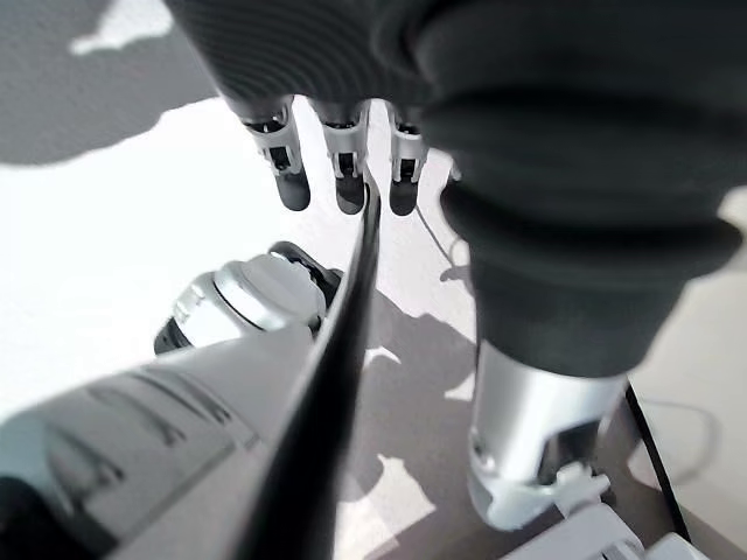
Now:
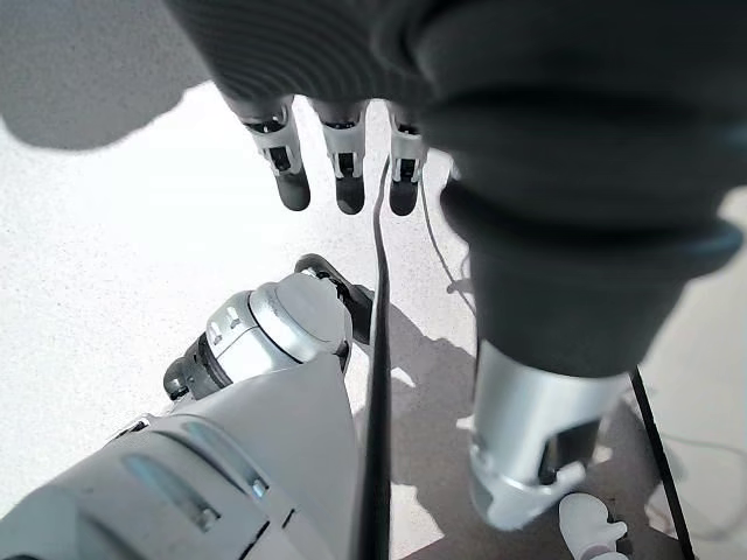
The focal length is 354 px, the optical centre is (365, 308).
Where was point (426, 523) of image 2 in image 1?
[420, 495]
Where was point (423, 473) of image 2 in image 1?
[410, 446]
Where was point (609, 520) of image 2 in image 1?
[593, 475]
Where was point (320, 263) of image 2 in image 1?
[292, 249]
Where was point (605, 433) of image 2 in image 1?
hidden
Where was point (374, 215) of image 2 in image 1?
hidden
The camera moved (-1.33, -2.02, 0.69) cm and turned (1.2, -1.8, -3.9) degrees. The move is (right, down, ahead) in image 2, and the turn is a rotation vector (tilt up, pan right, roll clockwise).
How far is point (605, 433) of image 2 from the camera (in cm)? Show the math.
In image 1: hidden, so can't triangulate
Depth by eye ≈ 64.6 cm
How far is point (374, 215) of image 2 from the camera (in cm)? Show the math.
In image 1: hidden, so can't triangulate
Depth by eye ≈ 59.8 cm
